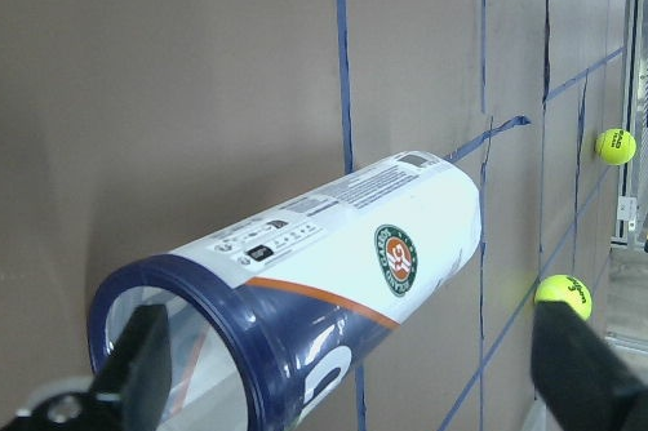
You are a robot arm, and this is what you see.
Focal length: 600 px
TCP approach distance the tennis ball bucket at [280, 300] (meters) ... 0.030
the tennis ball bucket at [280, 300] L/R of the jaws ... left
